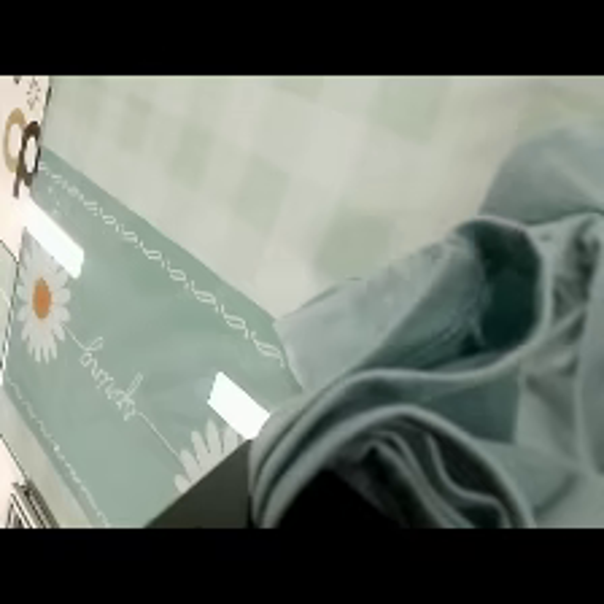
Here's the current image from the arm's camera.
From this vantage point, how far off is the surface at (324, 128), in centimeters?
I'd estimate 34.3 cm.
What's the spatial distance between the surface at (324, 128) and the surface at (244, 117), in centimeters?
Somewhere around 7.4 cm.
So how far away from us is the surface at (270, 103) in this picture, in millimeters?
Maybe 376 mm.
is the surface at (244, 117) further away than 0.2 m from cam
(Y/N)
Y
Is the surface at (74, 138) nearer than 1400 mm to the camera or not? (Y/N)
Y
